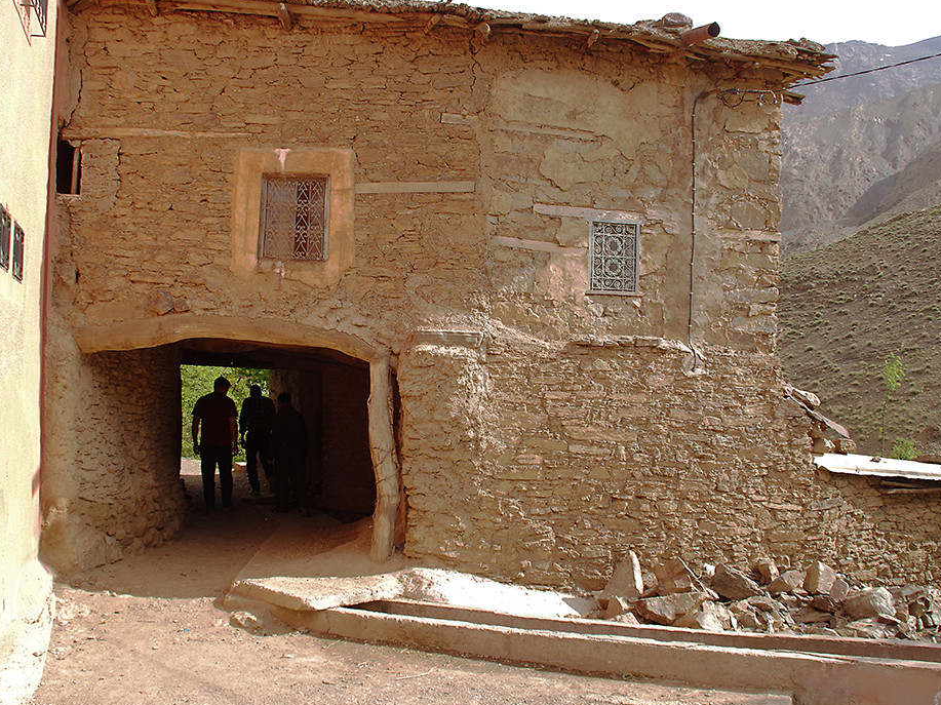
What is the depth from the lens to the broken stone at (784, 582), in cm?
769.5
